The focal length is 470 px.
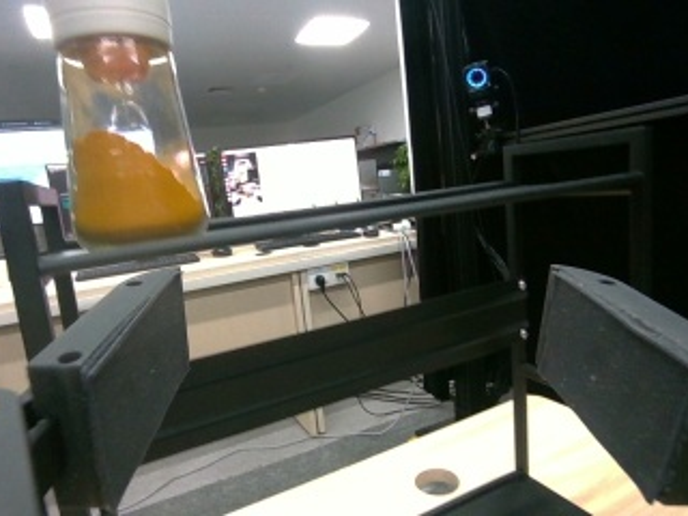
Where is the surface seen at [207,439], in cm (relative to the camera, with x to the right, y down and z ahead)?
(-8.3, 11.0, 27.9)

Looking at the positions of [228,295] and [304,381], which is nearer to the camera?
[304,381]

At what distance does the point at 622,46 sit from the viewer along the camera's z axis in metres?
0.970

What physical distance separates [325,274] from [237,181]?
51.9 cm

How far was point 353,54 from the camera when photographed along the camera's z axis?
14.787ft

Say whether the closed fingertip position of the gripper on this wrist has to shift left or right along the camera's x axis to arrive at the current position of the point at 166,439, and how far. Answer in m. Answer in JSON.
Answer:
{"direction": "left", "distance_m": 0.108}

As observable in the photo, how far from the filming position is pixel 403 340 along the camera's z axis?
1.101 feet

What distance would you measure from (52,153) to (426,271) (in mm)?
3298

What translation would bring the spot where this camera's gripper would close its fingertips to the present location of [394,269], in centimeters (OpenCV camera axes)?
(17.9, 3.6, 161.6)

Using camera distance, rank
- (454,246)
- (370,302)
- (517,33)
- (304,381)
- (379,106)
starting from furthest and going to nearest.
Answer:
(379,106)
(370,302)
(454,246)
(517,33)
(304,381)

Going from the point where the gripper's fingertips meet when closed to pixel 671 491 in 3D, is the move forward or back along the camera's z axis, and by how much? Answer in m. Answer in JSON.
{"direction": "back", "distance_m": 0.043}

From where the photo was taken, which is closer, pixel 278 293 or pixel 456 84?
pixel 456 84

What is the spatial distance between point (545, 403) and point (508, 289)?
0.282 m

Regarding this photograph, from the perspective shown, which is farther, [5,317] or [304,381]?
[5,317]

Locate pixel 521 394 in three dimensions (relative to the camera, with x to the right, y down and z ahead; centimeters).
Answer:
(15.1, 11.7, 40.3)

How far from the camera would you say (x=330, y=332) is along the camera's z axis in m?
0.312

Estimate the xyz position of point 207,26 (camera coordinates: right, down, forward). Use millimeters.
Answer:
(-1099, -1859, 3706)

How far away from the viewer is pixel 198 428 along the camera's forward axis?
10.82 inches

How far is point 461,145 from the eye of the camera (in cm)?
125.1

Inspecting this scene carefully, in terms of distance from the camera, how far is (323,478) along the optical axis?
18.59 inches

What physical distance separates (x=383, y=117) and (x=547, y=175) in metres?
5.055

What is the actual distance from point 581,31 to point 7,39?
166.95 inches

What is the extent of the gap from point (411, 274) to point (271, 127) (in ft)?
16.947

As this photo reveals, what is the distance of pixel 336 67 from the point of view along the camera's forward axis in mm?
4798

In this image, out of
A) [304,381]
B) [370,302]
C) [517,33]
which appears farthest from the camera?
[370,302]

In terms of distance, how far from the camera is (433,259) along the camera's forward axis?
4.817ft

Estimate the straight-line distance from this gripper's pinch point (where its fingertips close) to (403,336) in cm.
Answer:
23.0
